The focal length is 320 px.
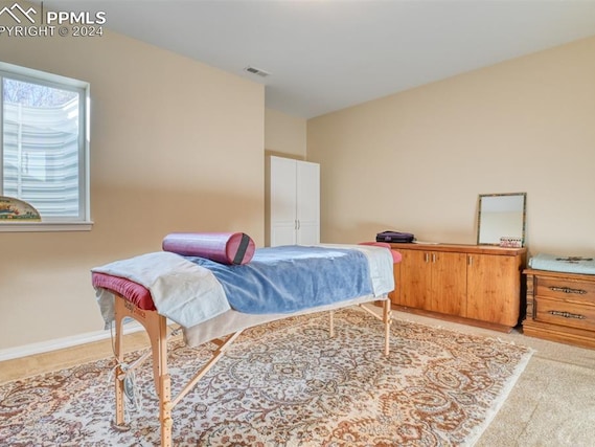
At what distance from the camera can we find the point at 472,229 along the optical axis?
3437 mm

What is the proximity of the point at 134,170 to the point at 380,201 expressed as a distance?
9.66 feet

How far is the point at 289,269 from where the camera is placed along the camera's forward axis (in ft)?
5.19

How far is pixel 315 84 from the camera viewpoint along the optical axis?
12.5 feet

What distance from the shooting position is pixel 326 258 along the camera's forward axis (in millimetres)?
1800

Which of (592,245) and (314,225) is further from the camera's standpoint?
(314,225)

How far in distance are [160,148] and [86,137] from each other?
58cm

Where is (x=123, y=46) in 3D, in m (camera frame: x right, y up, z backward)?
(-1.53, 1.57, -2.88)

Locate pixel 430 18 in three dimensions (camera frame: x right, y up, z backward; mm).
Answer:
(1062, 1634, -2495)

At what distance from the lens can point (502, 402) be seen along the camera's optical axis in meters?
1.69

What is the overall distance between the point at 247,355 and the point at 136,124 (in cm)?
226

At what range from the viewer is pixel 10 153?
2519 mm

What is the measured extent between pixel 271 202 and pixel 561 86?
3241 millimetres

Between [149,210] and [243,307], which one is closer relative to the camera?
[243,307]

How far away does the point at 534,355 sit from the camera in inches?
90.6

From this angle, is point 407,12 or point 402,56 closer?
point 407,12

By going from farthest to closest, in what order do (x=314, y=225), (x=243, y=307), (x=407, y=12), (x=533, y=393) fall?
(x=314, y=225), (x=407, y=12), (x=533, y=393), (x=243, y=307)

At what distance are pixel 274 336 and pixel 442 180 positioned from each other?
2583 millimetres

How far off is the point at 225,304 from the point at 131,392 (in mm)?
647

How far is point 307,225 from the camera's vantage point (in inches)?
182

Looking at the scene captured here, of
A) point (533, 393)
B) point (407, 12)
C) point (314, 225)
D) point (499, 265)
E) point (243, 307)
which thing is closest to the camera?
point (243, 307)

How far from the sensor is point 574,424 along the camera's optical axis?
1.49 metres

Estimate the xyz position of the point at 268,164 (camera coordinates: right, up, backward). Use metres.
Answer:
(-0.38, 0.77, -4.17)
